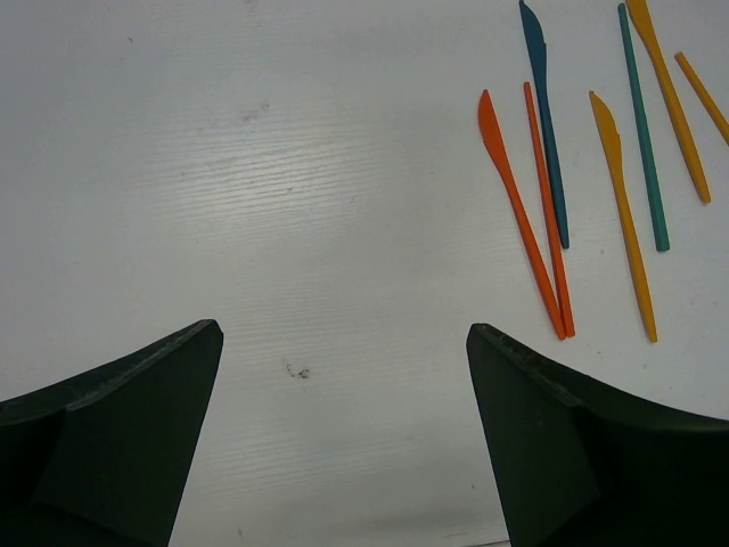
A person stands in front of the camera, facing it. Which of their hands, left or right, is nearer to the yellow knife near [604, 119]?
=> left
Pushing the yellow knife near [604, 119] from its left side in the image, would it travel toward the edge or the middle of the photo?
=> the edge
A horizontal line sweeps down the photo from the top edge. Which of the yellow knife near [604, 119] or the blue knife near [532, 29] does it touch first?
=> the blue knife
